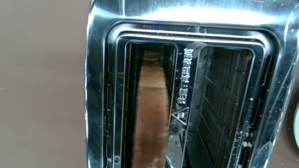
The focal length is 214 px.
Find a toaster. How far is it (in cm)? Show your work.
Location: (96, 103)
Opposite edges: (85, 97), (289, 97)
Span in pixels = 289 − 85 = 204 px
True span ≈ 15.0 cm
Depth = focal length × true span ÷ span in pixels = 214 × 15.0 ÷ 204 = 15.7 cm
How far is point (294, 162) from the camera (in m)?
0.356
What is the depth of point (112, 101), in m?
0.166
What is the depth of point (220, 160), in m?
0.185
